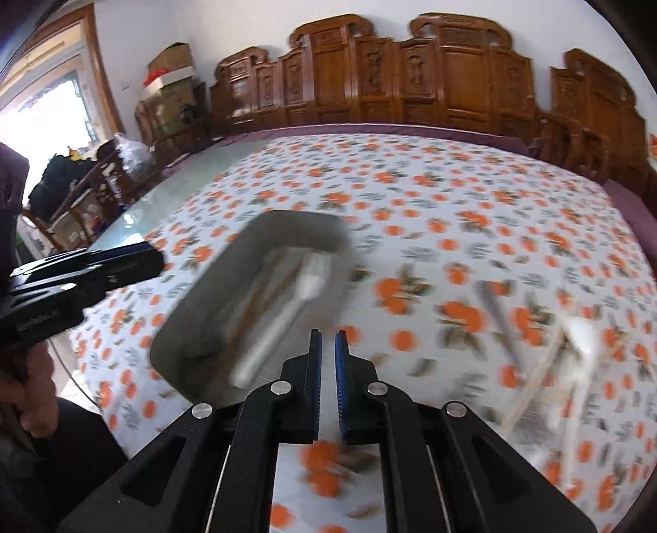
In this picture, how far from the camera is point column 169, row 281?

Roughly 31.6 cm.

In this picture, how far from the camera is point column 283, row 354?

Roughly 21.2 cm.

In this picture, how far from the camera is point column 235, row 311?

Roughly 25.5 cm.

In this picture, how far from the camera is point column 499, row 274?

Roughly 22.8 cm.

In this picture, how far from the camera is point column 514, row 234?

Roughly 26.4 cm.

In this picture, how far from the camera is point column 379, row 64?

Roughly 92.3 cm.

